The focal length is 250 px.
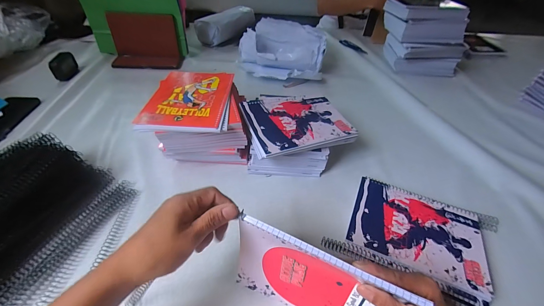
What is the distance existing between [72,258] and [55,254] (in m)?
0.024

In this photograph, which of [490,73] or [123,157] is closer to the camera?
[123,157]

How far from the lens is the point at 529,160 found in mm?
575

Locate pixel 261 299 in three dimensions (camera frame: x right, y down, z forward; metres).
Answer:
(-0.014, 0.199, 0.345)

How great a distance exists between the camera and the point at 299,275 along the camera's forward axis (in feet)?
1.014

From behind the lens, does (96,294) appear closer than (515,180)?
Yes

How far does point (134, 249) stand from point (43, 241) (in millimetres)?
268

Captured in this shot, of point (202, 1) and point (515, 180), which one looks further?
point (202, 1)

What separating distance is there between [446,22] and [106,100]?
0.996 m

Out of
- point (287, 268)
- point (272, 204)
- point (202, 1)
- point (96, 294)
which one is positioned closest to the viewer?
point (96, 294)

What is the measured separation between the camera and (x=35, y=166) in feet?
1.322

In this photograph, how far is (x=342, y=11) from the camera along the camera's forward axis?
1.011 metres

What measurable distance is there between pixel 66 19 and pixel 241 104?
1.304 m

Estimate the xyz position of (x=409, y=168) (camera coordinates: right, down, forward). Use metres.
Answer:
(0.291, 0.033, 0.539)

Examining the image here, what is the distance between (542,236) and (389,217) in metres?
0.276

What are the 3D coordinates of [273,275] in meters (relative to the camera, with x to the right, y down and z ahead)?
(0.002, 0.158, 0.329)

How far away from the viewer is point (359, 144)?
60.4 cm

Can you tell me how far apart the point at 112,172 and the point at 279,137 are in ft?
1.063

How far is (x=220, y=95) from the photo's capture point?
0.506 metres

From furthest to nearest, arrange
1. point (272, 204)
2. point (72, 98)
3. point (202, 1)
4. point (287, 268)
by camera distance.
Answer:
point (202, 1) > point (72, 98) > point (272, 204) > point (287, 268)

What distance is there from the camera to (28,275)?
349 mm

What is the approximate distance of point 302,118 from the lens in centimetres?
51.4

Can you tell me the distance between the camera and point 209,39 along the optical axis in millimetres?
929
